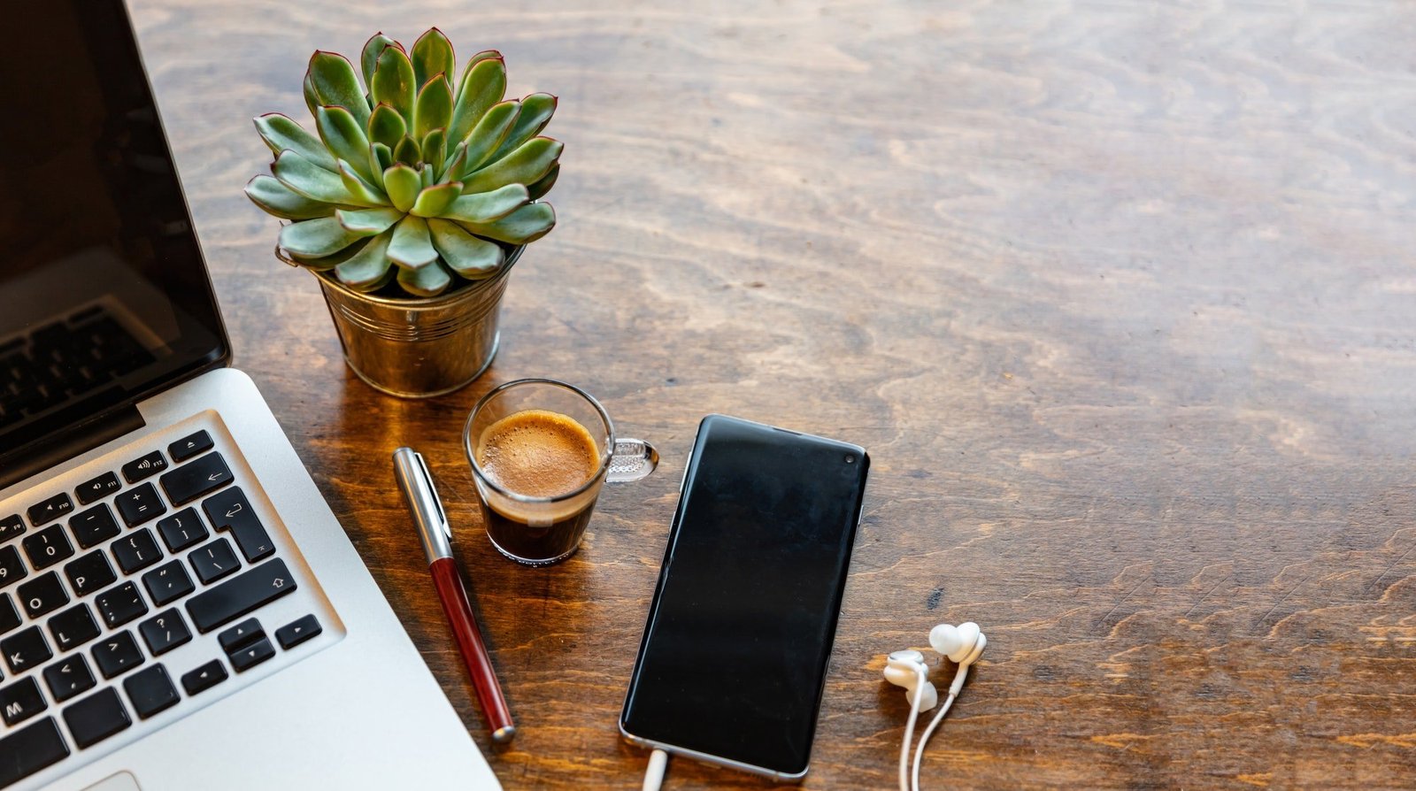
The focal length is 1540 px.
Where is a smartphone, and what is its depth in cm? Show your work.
Location: (748, 599)
Edges: (708, 760), (785, 429)
Size in pixels = √((785 - 708)² + (760 - 429)²) = 340 px
Actual size ≈ 14.2 cm
Distance from the camera = focal length × actual size / size in pixels = 1540 × 14.2 / 340 = 64.3 cm
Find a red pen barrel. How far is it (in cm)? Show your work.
Location: (472, 647)
Edges: (439, 557), (506, 741)
Size in pixels = √((506 - 439)² + (741 - 557)²) = 196 px
Actual size ≈ 7.9 cm
Distance from the camera = focal length × actual size / size in pixels = 1540 × 7.9 / 196 = 62.1 cm
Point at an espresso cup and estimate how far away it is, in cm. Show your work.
Location: (545, 465)
Edges: (523, 562), (564, 382)
Size in pixels = √((564 - 523)² + (562 - 382)²) = 185 px
Actual size ≈ 7.7 cm
Distance from the camera = focal length × actual size / size in pixels = 1540 × 7.7 / 185 = 64.1 cm
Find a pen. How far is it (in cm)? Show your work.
Location: (450, 586)
Edges: (403, 448), (504, 739)
Size in pixels = √((504 - 403)² + (739 - 448)²) = 308 px
Actual size ≈ 12.8 cm
Distance from the camera = focal length × actual size / size in pixels = 1540 × 12.8 / 308 = 64.0 cm
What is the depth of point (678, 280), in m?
0.741
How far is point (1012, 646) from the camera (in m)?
0.653
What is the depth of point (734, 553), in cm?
65.7
